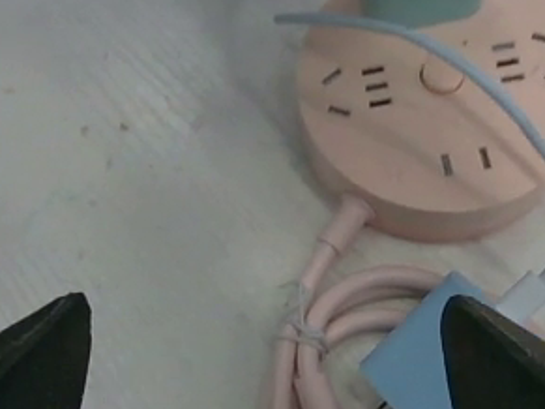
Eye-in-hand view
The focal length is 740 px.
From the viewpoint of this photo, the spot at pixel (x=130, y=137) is 11 inches away.
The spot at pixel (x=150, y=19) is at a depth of 12 inches.
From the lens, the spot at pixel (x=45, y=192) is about 11 inches away.
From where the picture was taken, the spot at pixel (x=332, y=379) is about 10 inches away.
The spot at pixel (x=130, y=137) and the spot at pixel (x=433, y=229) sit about 5 inches from each other.
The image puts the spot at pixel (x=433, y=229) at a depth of 10 inches.
